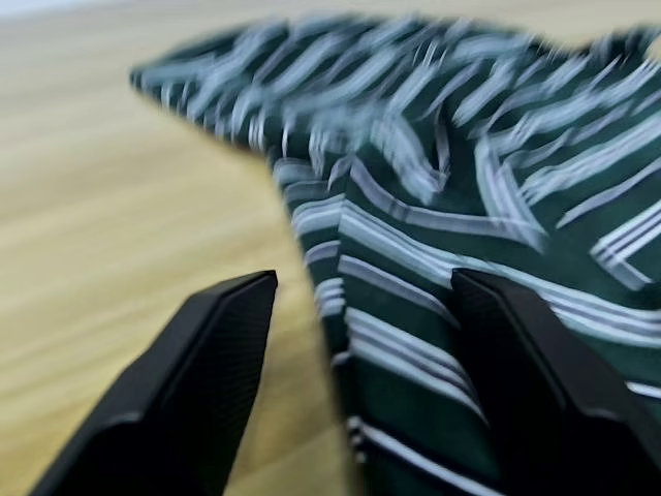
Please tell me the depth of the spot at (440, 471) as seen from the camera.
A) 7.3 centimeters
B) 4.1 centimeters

A) 7.3 centimeters

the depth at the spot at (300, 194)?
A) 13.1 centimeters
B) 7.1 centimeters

A) 13.1 centimeters

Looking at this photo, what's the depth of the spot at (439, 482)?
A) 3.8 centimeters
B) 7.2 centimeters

B) 7.2 centimeters

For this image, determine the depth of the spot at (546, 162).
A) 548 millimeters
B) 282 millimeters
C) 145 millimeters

C) 145 millimeters

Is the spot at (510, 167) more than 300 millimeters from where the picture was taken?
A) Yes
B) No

B) No

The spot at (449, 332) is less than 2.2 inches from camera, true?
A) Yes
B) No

B) No

